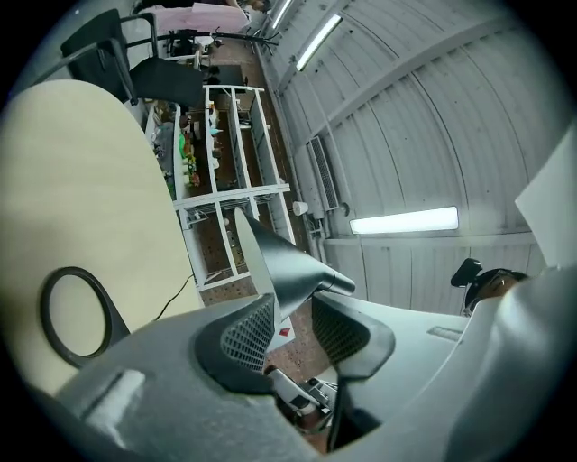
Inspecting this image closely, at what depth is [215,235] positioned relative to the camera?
1910mm

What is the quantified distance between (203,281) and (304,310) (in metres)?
1.985

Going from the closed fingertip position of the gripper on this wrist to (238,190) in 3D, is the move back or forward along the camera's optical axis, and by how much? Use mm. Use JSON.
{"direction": "forward", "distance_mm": 1378}

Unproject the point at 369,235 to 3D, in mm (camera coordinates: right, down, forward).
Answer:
(1102, 108, 1724)

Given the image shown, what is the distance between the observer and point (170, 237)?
1.782 feet

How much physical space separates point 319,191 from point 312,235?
784 mm

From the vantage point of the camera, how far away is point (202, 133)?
184.8 cm

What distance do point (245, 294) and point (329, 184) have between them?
2196 mm

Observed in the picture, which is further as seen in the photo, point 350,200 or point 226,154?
point 226,154

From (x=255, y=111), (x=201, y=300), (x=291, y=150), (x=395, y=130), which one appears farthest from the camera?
(x=291, y=150)

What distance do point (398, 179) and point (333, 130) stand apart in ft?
4.337

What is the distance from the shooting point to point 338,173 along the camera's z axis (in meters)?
2.053

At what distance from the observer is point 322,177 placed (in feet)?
6.672

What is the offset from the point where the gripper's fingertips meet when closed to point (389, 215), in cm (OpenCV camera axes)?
(100.7, -18.5, 109.5)

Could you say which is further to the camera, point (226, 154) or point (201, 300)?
point (226, 154)

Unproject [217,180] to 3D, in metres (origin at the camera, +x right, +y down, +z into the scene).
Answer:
(-0.849, -0.560, 1.459)

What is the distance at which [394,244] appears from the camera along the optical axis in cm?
134.0

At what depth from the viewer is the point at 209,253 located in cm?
185.4

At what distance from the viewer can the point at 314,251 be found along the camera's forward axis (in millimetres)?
2430

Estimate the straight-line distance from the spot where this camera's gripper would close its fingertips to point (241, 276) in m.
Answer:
1.529

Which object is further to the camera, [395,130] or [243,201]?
[243,201]

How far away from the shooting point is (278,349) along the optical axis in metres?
2.125

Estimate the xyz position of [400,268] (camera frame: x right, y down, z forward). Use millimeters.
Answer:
(1444, 524, 1440)

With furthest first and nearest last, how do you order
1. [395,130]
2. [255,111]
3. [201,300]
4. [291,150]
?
[291,150] → [255,111] → [201,300] → [395,130]

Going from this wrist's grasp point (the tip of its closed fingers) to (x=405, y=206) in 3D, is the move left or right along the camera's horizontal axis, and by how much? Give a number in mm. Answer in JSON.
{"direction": "right", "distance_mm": 1339}

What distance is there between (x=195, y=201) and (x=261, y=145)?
141.8cm

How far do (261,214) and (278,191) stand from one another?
25.21 inches
